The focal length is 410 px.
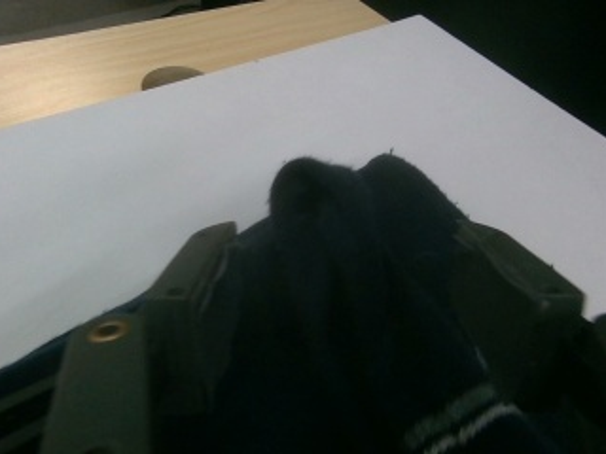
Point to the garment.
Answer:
(349, 216)

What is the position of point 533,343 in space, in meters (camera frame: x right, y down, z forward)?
(0.040, 0.020, 0.072)

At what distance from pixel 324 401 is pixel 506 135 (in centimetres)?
24.9

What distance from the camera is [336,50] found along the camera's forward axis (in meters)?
0.319

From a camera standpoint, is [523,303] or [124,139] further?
[124,139]

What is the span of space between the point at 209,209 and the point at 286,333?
77 mm

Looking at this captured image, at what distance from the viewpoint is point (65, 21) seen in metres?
1.383

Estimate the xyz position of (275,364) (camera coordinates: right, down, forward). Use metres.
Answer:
(-0.010, 0.049, 0.146)

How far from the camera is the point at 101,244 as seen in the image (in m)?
0.175

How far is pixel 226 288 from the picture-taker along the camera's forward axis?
0.285 feet

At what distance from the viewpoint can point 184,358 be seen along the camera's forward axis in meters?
0.069

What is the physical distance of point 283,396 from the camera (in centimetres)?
13.8

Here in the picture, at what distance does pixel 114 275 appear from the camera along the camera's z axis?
0.168 m

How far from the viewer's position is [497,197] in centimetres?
25.2

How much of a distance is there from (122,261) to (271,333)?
72mm

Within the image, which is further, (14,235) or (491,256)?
(14,235)

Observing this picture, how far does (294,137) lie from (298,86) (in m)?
0.053

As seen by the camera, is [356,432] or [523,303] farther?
[356,432]
